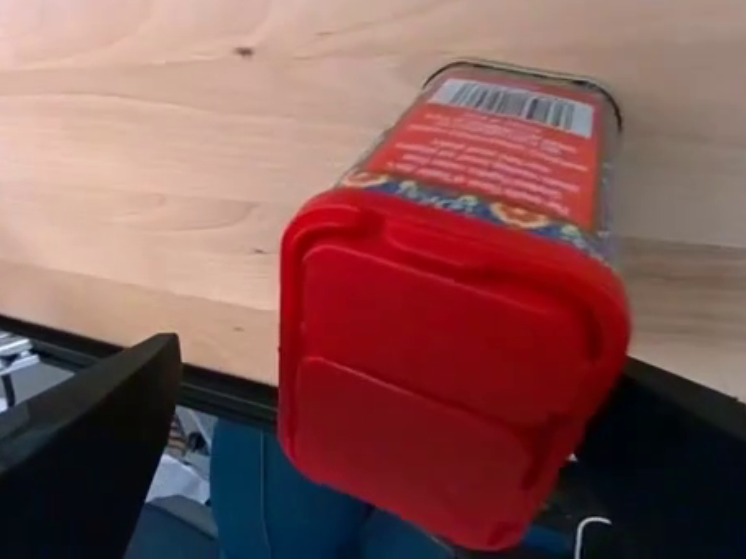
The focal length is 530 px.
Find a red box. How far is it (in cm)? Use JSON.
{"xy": [454, 371], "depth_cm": 7.5}
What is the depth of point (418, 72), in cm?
13.7
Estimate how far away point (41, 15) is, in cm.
18.1
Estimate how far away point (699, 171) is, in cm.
12.2
